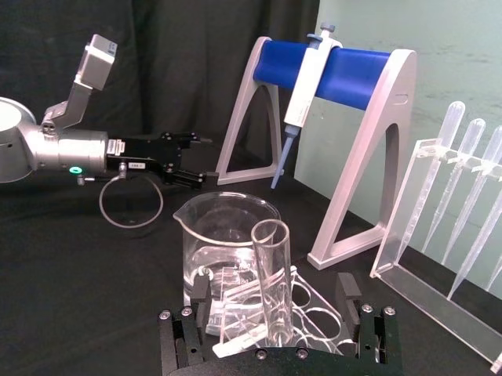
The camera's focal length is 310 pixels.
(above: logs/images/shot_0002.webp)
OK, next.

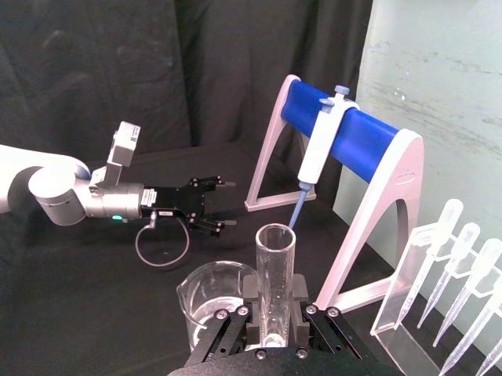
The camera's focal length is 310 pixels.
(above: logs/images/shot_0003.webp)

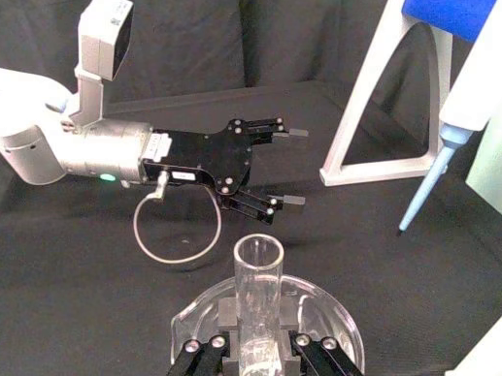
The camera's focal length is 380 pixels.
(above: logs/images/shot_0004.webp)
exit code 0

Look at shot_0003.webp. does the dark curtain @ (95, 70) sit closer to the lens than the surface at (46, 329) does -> no
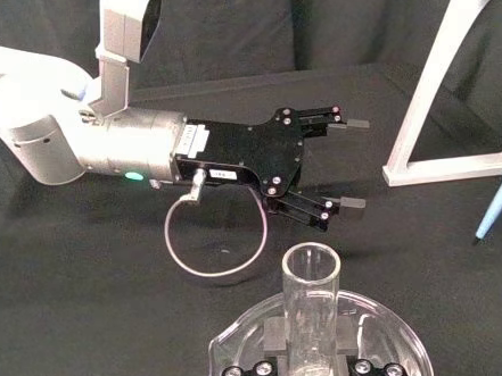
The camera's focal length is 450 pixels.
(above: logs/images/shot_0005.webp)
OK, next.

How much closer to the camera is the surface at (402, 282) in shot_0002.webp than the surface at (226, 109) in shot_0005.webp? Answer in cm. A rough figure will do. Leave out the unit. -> 28
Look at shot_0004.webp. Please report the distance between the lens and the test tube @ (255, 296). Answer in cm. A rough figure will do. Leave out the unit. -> 14
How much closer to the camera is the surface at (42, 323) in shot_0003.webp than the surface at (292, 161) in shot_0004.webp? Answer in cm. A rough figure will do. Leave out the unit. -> 12
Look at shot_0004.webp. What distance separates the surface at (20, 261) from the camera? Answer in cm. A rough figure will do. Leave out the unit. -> 40
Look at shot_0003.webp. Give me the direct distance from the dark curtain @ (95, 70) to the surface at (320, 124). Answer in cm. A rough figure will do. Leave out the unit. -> 61
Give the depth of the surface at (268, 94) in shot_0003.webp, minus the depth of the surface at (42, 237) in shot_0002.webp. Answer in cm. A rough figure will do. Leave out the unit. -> 49
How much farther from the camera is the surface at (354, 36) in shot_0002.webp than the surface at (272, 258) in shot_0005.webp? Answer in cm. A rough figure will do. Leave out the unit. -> 40
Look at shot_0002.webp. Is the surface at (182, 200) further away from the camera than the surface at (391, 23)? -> no
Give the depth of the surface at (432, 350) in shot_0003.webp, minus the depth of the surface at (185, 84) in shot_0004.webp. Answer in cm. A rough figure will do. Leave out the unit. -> -35
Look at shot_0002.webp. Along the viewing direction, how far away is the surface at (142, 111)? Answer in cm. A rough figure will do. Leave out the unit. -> 83
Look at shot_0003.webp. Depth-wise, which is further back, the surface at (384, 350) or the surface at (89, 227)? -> surface at (89, 227)
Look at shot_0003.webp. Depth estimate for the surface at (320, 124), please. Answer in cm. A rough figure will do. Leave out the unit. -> 41
